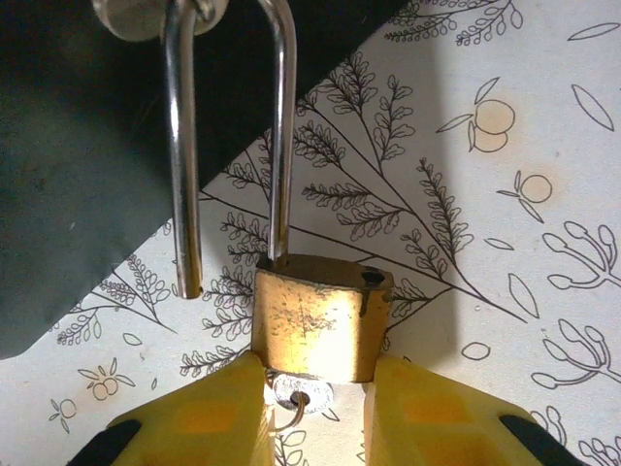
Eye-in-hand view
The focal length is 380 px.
Question: Side of the silvery fitting at pixel (x=147, y=15) with respect to the end effector: left or right? Tell me briefly.
Answer: Left!

Question: How far above or below the gripper's pointing line is the silvery fitting at pixel (x=147, y=15) in the wrist camera image? Tell me briefly.
Answer: About 0.078 meters up.

